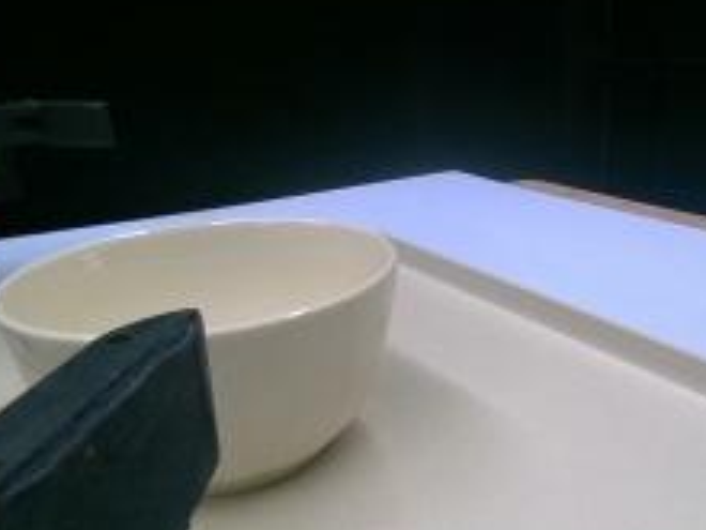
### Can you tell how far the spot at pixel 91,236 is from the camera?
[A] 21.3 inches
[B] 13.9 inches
A

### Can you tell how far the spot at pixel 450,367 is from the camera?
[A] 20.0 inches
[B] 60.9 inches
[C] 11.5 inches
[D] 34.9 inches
C

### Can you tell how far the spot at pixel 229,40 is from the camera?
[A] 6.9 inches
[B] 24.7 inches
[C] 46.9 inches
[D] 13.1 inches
C

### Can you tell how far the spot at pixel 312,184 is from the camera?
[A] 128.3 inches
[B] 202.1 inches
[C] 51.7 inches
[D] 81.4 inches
C

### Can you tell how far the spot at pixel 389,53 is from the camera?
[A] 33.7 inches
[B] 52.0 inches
B

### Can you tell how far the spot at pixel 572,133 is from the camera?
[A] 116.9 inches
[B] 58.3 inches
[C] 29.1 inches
B

